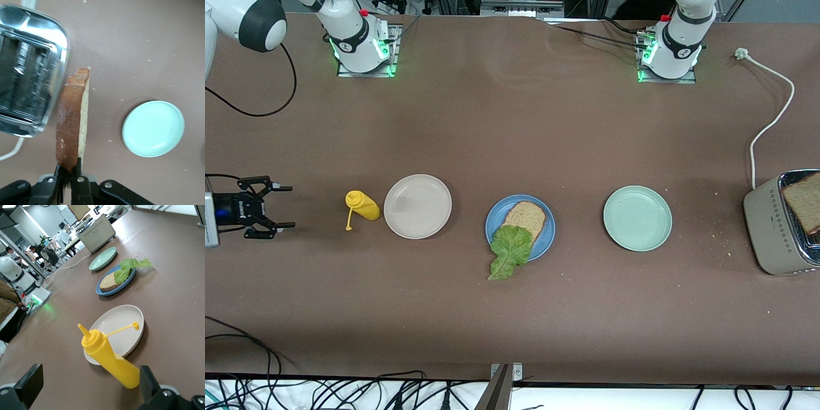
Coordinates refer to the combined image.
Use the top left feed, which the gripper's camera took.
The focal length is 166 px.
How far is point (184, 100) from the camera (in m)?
0.534
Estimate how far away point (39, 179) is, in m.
0.120
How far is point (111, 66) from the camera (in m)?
0.497
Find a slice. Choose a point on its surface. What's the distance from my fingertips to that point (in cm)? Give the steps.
Where the fingertips would meet: pixel (69, 166), depth ≈ 16.4 cm
Slice: pixel (74, 119), depth ≈ 12.9 cm
Ahead = object depth − fingertip depth = 12.9 − 16.4 = -3.5 cm
Right of the fingertips ≈ 0.6 cm
Down from the fingertips ≈ -5.1 cm
Straight-line distance = √(ahead² + right² + down²) = √((-3.5)² + 0.6² + (-5.1)²) = 6.2 cm
